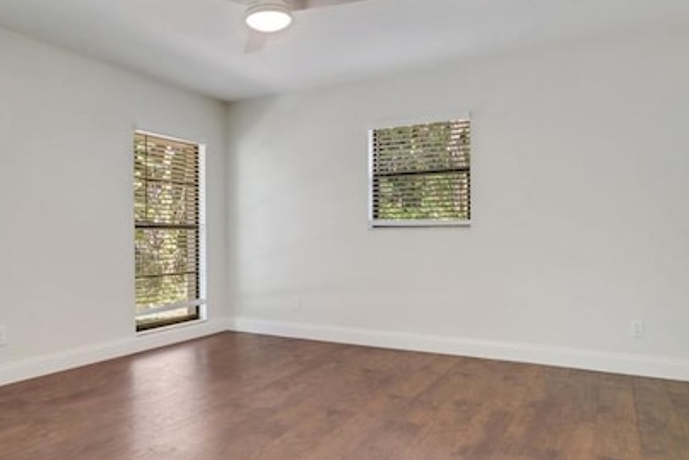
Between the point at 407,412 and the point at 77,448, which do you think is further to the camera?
the point at 407,412

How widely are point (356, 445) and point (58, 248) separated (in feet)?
9.52

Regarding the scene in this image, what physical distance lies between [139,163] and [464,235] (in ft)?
9.99

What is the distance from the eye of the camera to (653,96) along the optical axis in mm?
4043

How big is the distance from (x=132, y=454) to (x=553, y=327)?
333 centimetres

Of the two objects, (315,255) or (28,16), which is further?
(315,255)

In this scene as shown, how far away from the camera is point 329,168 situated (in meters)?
5.31

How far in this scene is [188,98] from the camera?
17.7 ft

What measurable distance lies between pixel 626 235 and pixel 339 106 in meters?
2.78

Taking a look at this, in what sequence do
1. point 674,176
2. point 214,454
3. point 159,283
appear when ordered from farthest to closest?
1. point 159,283
2. point 674,176
3. point 214,454

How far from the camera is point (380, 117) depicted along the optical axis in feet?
16.6

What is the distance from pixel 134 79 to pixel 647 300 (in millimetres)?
4628

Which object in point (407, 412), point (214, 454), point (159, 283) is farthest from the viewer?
point (159, 283)

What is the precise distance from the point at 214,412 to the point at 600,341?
300cm

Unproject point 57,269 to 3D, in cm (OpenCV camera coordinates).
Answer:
(-229, 32, 400)

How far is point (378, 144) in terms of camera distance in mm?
5100

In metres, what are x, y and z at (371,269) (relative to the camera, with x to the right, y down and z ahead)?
(0.25, 0.39, 5.07)

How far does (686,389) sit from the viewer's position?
3642 mm

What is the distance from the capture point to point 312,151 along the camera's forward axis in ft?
17.7

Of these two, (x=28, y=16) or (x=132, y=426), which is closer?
(x=132, y=426)

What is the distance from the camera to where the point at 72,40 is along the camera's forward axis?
394cm

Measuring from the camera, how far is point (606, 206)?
415 centimetres

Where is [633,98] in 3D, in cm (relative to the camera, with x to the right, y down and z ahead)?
(212, -95, 410)
